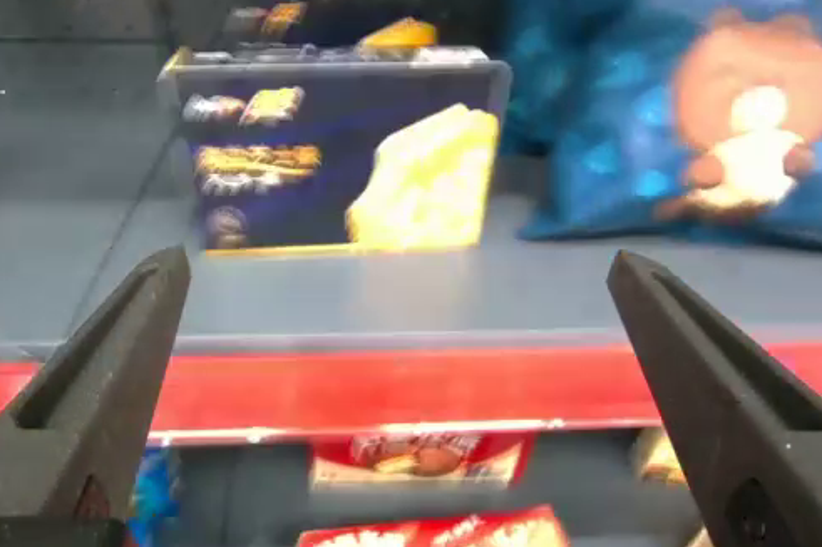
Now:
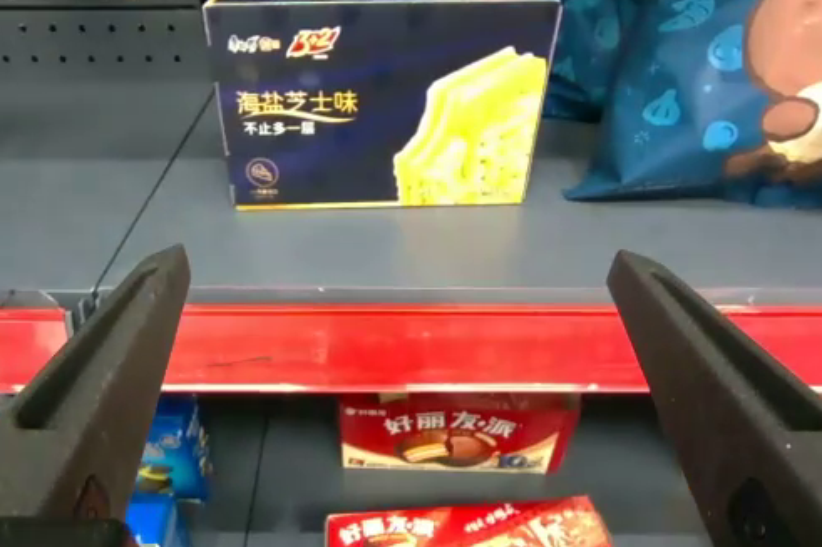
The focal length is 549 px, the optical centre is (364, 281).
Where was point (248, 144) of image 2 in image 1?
[214, 193]
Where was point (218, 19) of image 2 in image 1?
[182, 80]
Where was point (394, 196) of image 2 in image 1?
[354, 239]
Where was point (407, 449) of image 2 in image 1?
[378, 461]
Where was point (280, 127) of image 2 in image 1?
[244, 178]
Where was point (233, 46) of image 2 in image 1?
[196, 103]
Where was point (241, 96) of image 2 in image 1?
[206, 149]
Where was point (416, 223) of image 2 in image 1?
[378, 267]
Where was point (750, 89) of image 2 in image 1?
[679, 142]
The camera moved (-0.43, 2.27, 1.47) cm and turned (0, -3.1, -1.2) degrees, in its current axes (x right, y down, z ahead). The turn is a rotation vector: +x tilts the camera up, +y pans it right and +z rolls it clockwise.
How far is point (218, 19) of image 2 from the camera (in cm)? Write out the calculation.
Match in image 1: (182, 80)
Lens distortion: small
With the camera's turn undone = (182, 80) rotated by (0, 3.1, 1.2) degrees = (219, 80)
Shift in y = 80 - 19 = 61 px
Pixels from centre = 80 - 281 = -201 px
Depth = (focal length * move down - pixels from centre * move ahead) / shift = (549 * 2.27 - (-201) * 1.47) / 61 = (1246.23 - (-295.47)) / 61 = 1541.7 / 61 = 25.3 cm
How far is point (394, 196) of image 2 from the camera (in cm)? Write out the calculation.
Match in image 1: (354, 239)
Lens distortion: small
With the camera's turn undone = (354, 239) rotated by (0, 3.1, 1.2) degrees = (385, 239)
Shift in y = 239 - 196 = 43 px
Pixels from centre = 239 - 281 = -42 px
Depth = (focal length * move down - pixels from centre * move ahead) / shift = (549 * 2.27 - (-42) * 1.47) / 43 = (1246.23 - (-61.74)) / 43 = 1307.97 / 43 = 30.4 cm
